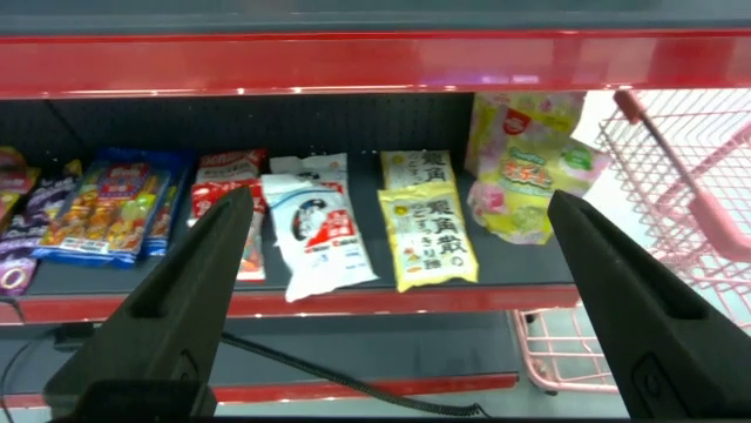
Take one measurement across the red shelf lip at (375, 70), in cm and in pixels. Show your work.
Physical size: about 3.9 cm
Edges: (375, 32), (375, 91)
Apparent size = 91 - 32 = 59 px
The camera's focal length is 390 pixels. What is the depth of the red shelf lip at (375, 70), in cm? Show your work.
Depth = focal length * physical size / apparent size = 390 * 3.9 / 59 = 25.8 cm
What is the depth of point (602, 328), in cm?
9.7
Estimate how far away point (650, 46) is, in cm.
25.7
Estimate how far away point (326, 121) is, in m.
0.634
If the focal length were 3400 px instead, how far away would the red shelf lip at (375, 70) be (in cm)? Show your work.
Depth = focal length * physical size / apparent size = 3400 * 3.9 / 59 = 224.7 cm
